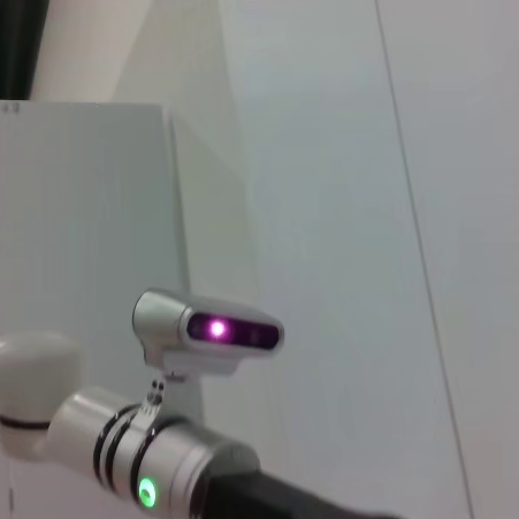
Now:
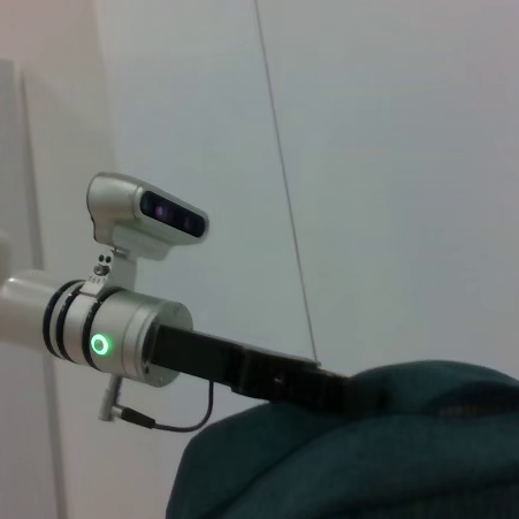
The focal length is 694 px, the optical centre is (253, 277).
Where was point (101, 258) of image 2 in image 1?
[155, 384]
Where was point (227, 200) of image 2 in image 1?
[356, 254]
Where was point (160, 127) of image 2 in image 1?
[289, 171]
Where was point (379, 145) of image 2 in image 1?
out of view
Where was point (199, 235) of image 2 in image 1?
[272, 346]
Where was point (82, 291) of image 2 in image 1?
[133, 424]
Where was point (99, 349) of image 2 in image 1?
[145, 499]
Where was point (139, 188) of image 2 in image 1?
[188, 309]
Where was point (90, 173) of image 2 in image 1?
[227, 217]
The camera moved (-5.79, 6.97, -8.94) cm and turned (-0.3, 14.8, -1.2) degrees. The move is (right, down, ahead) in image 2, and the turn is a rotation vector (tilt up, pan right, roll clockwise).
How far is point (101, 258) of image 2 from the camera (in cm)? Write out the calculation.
Same point in image 1: (155, 384)
Lens distortion: small
With the camera's turn undone = (155, 384) rotated by (0.3, -14.8, 1.2) degrees = (-42, 384)
Disparity in x = -42 - 101 = -143 px
Pixels from centre = -42 - 253 = -295 px
Depth = (focal length · move right - pixels from centre · move ahead) / disparity = (694 · (-5.79) - (-295) · (-8.94)) / (-143) = (-4018.26 - 2637.3) / (-143) = -6655.56 / (-143) = 46.5 cm
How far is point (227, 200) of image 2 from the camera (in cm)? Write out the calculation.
Same point in image 1: (356, 254)
Lens distortion: small
With the camera's turn undone = (356, 254) rotated by (0.3, -14.8, 1.2) degrees = (176, 251)
Disparity in x = 176 - 227 = -51 px
Pixels from centre = 176 - 253 = -77 px
Depth = (focal length · move right - pixels from centre · move ahead) / disparity = (694 · (-5.79) - (-77) · (-8.94)) / (-51) = (-4018.26 - 688.38) / (-51) = -4706.64 / (-51) = 92.3 cm
